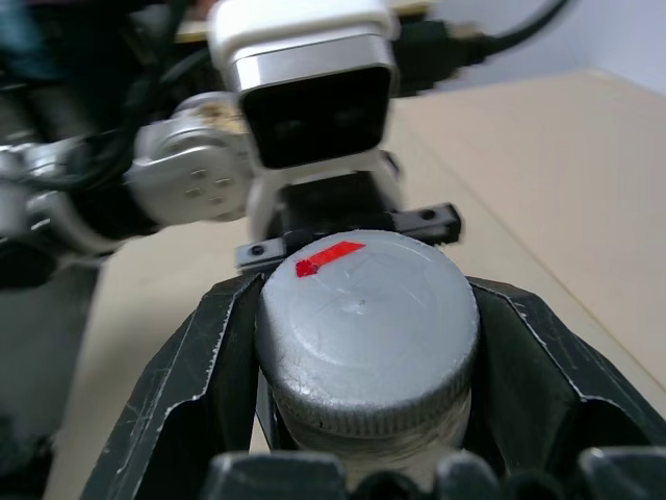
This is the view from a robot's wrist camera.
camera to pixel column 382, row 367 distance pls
0.075 meters.
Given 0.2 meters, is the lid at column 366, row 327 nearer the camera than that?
Yes.
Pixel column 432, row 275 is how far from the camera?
0.089 meters.
